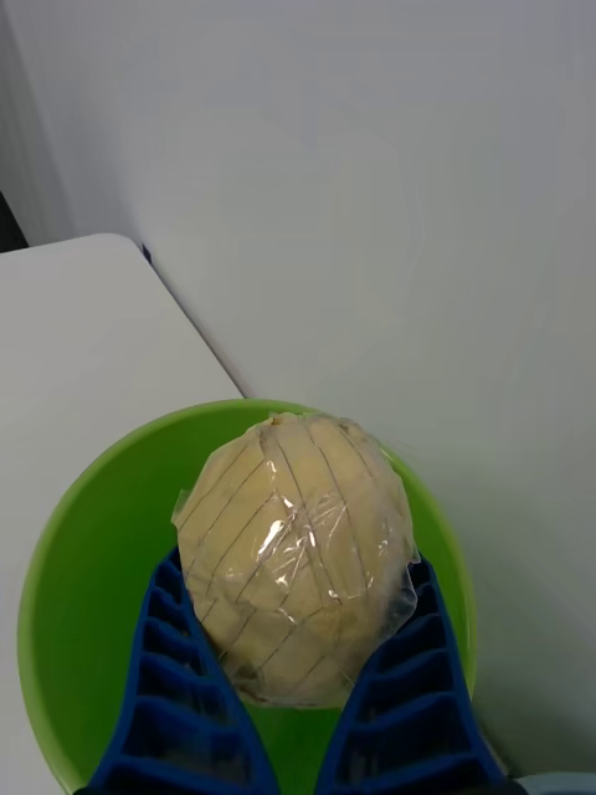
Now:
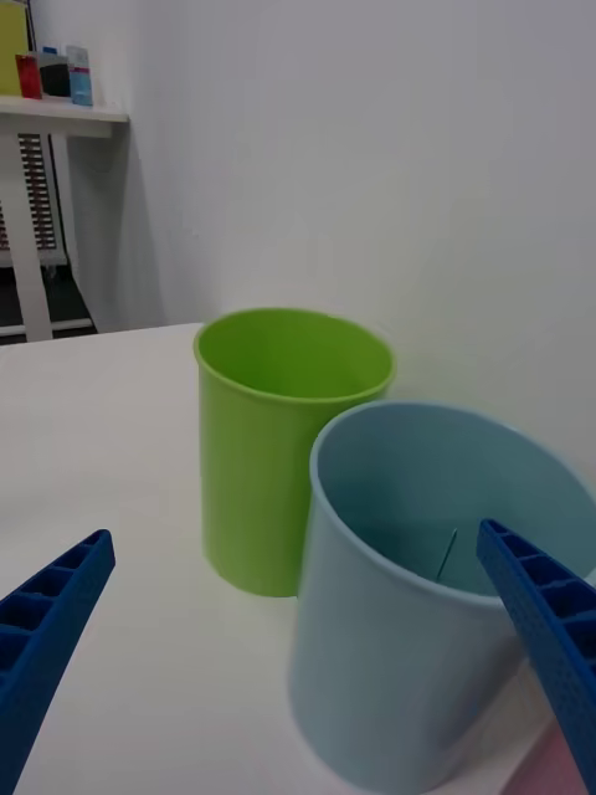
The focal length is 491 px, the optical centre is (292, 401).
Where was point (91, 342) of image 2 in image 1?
out of view
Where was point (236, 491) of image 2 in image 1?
out of view
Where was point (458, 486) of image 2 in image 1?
out of view
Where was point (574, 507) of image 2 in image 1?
out of view
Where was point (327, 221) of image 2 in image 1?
[309, 136]
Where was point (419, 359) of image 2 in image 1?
[472, 448]
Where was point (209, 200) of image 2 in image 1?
[95, 22]
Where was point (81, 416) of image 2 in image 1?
out of view
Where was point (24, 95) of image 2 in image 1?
out of view
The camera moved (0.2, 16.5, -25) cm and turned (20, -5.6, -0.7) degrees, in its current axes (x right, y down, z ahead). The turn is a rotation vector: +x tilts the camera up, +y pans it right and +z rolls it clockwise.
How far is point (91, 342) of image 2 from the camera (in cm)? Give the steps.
Same point in image 1: out of view, so can't triangulate
Depth by eye ~ 85.0 cm
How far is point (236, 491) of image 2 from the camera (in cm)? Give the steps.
Same point in image 1: out of view, so can't triangulate
Depth by eye ~ 39.1 cm
